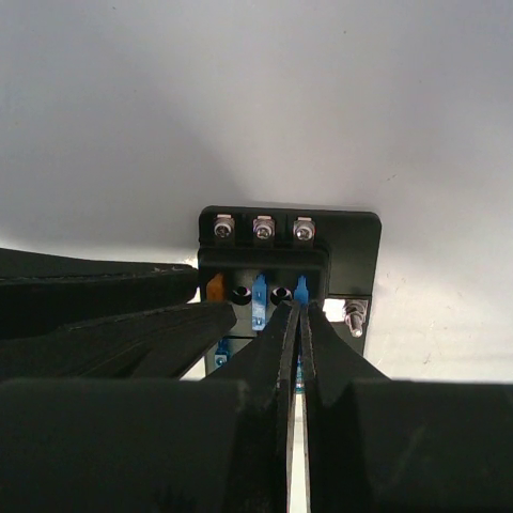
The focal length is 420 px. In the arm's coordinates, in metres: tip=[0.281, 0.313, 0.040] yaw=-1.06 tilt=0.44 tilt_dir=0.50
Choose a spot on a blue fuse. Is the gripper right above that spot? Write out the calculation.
Blue fuse: pixel (259, 291)
Spot straight below the gripper: (291, 290)
Offset right in the picture ~ -0.012 m
Offset up in the picture ~ 0.002 m
Picture right, in the arm's axes = (cos(yaw), sin(yaw)) = (cos(-1.06), sin(-1.06)) = (0.489, -0.872)
Picture up, in the arm's axes = (-sin(yaw), cos(yaw)) = (0.872, 0.489)
Move = offset right * picture right + offset up * picture up = -0.012 * (0.489, -0.872) + 0.002 * (0.872, 0.489) = (-0.004, 0.011) m
New position = tip + move = (0.281, 0.313) + (-0.004, 0.011) = (0.277, 0.324) m
Length of the move = sqrt((-0.004)**2 + 0.011**2) = 0.012 m
Lined up (within 0.02 m)? 0.012 < 0.02, so yes
